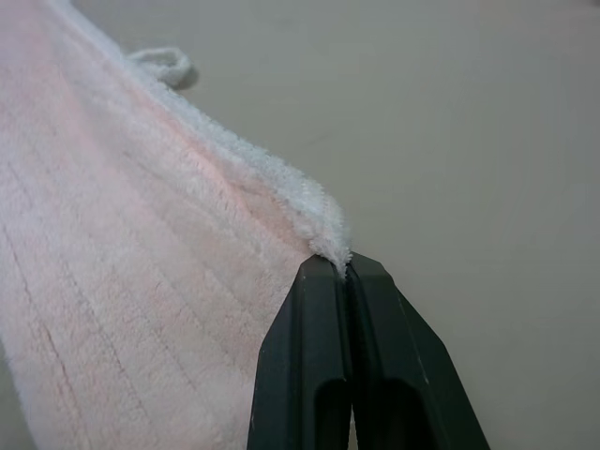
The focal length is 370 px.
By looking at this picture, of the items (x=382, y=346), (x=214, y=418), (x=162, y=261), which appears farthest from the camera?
(x=162, y=261)

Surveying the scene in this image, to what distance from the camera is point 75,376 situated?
98 mm

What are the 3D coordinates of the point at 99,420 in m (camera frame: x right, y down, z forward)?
(-0.050, 0.050, 0.092)

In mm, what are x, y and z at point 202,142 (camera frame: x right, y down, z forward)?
(-34, -29, 133)

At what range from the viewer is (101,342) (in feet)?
0.337

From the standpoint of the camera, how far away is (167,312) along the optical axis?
0.107m

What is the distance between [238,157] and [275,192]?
2.9 centimetres

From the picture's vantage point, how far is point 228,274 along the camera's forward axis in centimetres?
11.1

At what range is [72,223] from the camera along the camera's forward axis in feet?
0.431

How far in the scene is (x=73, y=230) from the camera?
0.129m

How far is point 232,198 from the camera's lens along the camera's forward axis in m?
0.120

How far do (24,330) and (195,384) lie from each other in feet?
0.182

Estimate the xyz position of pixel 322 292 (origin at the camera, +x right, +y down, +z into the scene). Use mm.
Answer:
(5, 13, 73)

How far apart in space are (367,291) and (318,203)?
0.105 feet

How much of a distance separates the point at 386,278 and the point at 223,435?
5.5 cm

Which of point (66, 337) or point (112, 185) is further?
point (112, 185)

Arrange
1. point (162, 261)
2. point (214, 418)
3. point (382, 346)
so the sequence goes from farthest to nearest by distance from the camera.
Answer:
1. point (162, 261)
2. point (214, 418)
3. point (382, 346)

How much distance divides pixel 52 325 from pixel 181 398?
47 mm

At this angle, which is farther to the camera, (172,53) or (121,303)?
(172,53)

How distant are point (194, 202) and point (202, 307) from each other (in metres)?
0.036

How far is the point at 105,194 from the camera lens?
0.453 feet

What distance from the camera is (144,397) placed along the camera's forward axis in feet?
0.310
